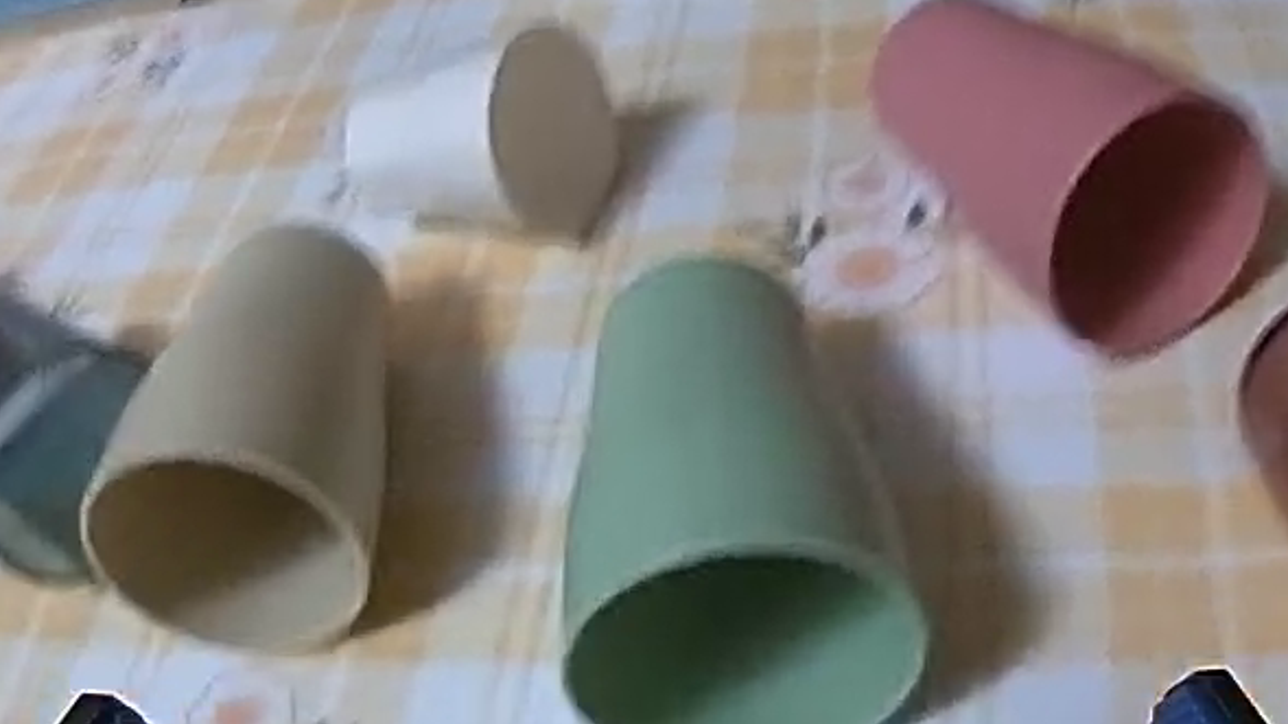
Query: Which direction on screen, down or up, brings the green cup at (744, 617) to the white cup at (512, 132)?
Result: up
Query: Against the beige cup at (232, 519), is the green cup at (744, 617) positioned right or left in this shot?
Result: right
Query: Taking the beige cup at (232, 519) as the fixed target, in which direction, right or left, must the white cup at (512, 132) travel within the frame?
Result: left
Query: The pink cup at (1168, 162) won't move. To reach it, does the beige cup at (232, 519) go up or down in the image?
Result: up
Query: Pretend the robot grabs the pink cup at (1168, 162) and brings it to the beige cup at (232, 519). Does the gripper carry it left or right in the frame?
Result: left
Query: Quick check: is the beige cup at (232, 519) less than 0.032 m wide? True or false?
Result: false
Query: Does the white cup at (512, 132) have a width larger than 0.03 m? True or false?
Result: true
